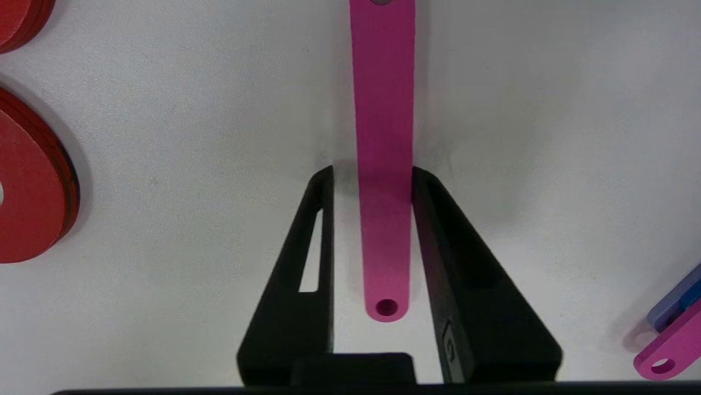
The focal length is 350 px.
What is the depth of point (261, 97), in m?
0.114
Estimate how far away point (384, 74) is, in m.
0.097
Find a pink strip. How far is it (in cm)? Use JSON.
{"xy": [380, 22], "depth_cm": 9.0}
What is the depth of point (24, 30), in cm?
10.1
